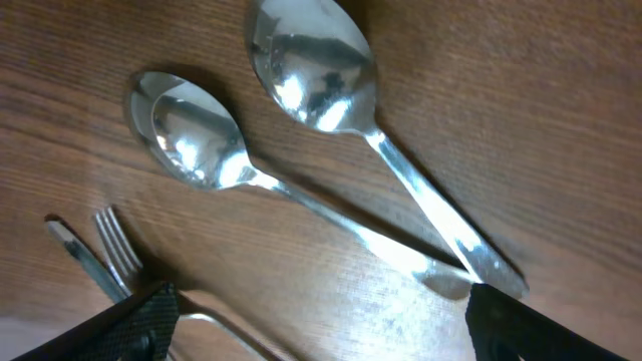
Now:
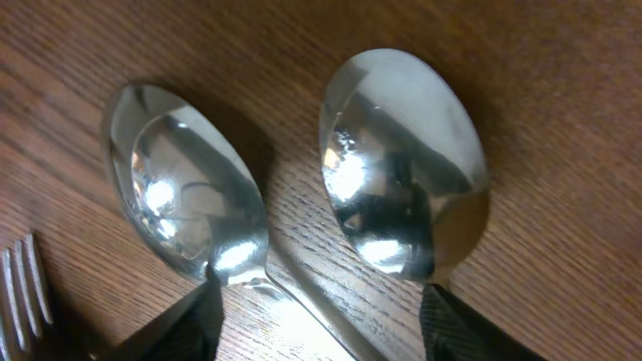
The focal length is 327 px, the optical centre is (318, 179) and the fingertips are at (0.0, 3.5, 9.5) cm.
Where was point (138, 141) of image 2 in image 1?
[153, 118]
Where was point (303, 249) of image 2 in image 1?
[281, 150]
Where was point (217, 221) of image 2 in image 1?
[220, 153]
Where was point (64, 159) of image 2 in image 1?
[112, 146]
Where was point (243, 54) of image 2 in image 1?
[186, 29]
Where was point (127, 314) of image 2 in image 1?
[188, 247]
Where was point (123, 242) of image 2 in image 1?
[166, 192]
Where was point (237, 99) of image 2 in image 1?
[194, 60]
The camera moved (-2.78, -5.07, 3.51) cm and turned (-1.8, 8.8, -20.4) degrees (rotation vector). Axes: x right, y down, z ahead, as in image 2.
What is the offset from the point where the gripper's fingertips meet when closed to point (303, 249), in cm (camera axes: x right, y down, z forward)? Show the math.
Match in image 1: (281, 150)
Lens distortion: small
With the camera's turn undone = (281, 150) rotated by (1.8, -8.8, 20.4) degrees = (245, 118)
Shift in y = 118 − 249 = -131 px
Pixels from centre = 118 − 179 = -61 px
Depth = (focal length × move down − pixels from centre × move ahead) / shift = (327 × (-5.07) − (-61) × 3.51) / (-131) = (-1657.89 − (-214.11)) / (-131) = -1443.78 / (-131) = 11.0 cm
Right of the camera = (x − centre x) × depth / focal length = (303 − 318) × 11.0 / 327 = -0.5 cm
Down from the camera = (y − centre y) × depth / focal length = (249 − 179) × 11.0 / 327 = 2.4 cm
From the fingertips = (right, down, depth) − fingertips = (-0.5, 2.4, 11.0) − (0.0, 3.5, 9.5) = (-0.5, -1.1, 1.5) cm
Between the fingers? no
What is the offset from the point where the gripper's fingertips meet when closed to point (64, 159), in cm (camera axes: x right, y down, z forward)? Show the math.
Match in image 1: (112, 146)
Lens distortion: small
With the camera's turn undone = (112, 146) rotated by (1.8, -8.8, 20.4) degrees = (64, 43)
Shift in y = 43 − 159 = -116 px
Pixels from centre = 43 − 179 = -136 px
Depth = (focal length × move down − pixels from centre × move ahead) / shift = (327 × (-5.07) − (-136) × 3.51) / (-116) = (-1657.89 − (-477.36)) / (-116) = -1180.53 / (-116) = 10.2 cm
Right of the camera = (x − centre x) × depth / focal length = (64 − 318) × 10.2 / 327 = -7.9 cm
Down from the camera = (y − centre y) × depth / focal length = (159 − 179) × 10.2 / 327 = -0.6 cm
From the fingertips = (right, down, depth) − fingertips = (-7.9, -0.6, 10.2) − (0.0, 3.5, 9.5) = (-7.9, -4.1, 0.7) cm
Between the fingers? no
